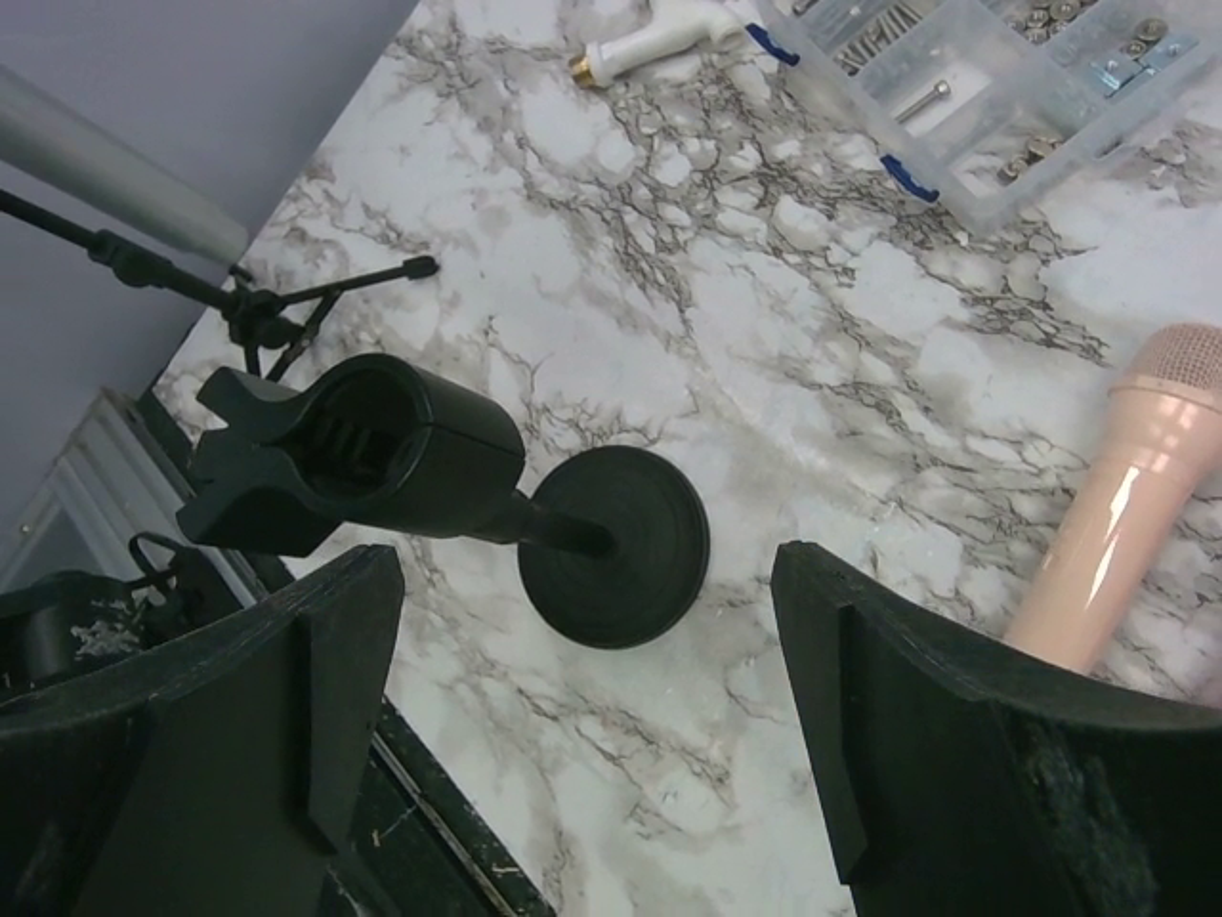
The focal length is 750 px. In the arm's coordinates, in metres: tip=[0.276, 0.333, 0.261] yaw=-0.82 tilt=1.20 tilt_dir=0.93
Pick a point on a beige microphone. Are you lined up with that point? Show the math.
Beige microphone: pixel (1165, 419)
Going straight down, the gripper lands at: (805, 633)
Gap right in the picture ≈ 0.152 m
Gap up in the picture ≈ 0.072 m
Picture right, in the arm's axes = (cos(yaw), sin(yaw)) = (cos(-0.82), sin(-0.82)) = (0.682, -0.731)
Picture up, in the arm's axes = (-sin(yaw), cos(yaw)) = (0.731, 0.682)
Move = gap right × picture right + gap up × picture up = 0.152 × (0.682, -0.731) + 0.072 × (0.731, 0.682) = (0.156, -0.062) m
New position = tip + move = (0.276, 0.333) + (0.156, -0.062) = (0.432, 0.271) m
Distance to move = √(0.156² + (-0.062)²) = 0.168 m
Lined up (within 0.02 m)? 0.168 ≥ 0.02, so no
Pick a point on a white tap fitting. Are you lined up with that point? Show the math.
White tap fitting: pixel (604, 58)
Going straight down, the gripper lands at: (805, 633)
Gap right in the picture ≈ -0.089 m
Gap up in the picture ≈ 0.350 m
Picture right, in the arm's axes = (cos(yaw), sin(yaw)) = (cos(-0.82), sin(-0.82)) = (0.682, -0.731)
Picture up, in the arm's axes = (-sin(yaw), cos(yaw)) = (0.731, 0.682)
Move = gap right × picture right + gap up × picture up = -0.089 × (0.682, -0.731) + 0.350 × (0.731, 0.682) = (0.195, 0.304) m
New position = tip + move = (0.276, 0.333) + (0.195, 0.304) = (0.471, 0.637) m
Distance to move = √(0.195² + 0.304²) = 0.361 m
Lined up (within 0.02 m)? 0.361 ≥ 0.02, so no
